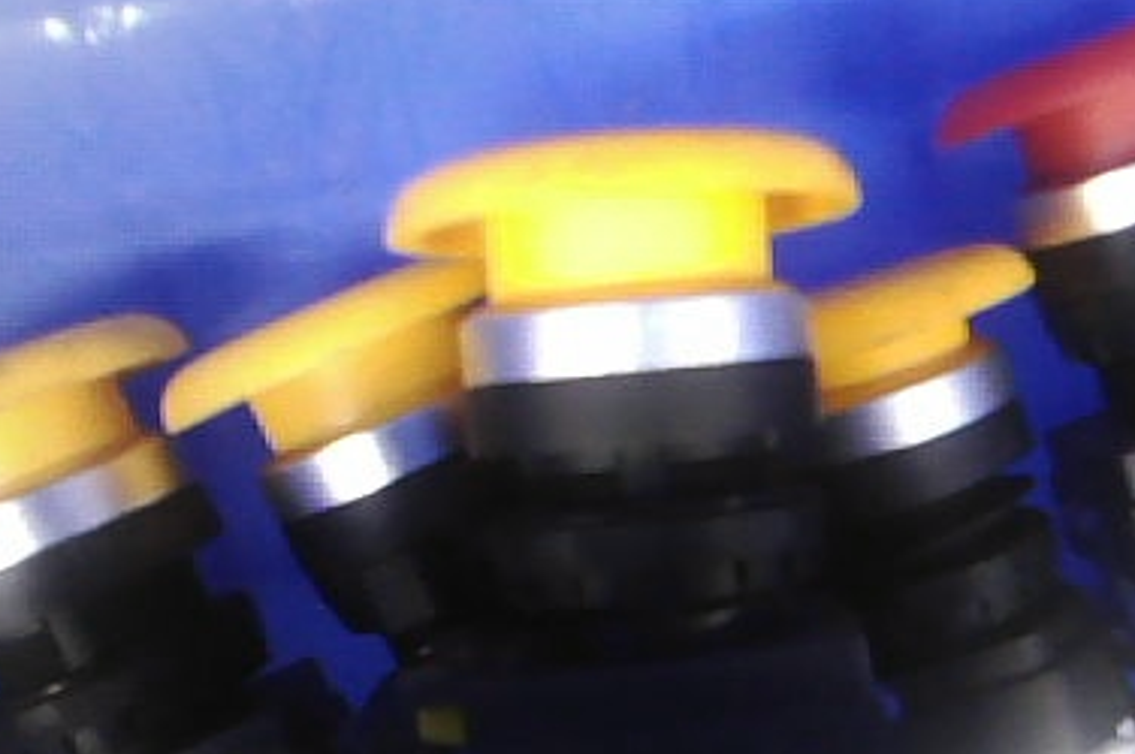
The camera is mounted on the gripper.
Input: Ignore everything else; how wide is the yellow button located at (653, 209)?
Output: Close to 1.2 cm.
